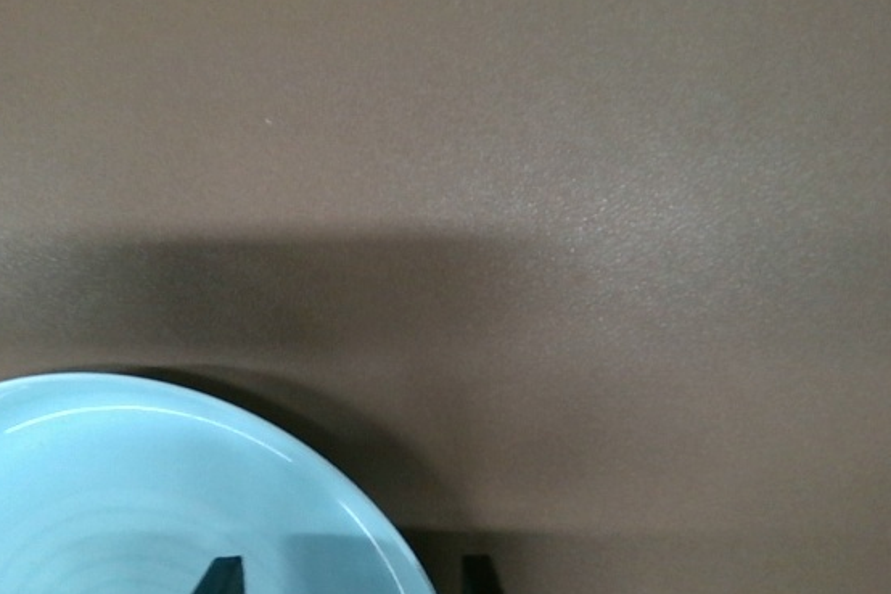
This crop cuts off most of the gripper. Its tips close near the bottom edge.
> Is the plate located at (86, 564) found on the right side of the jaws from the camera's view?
No
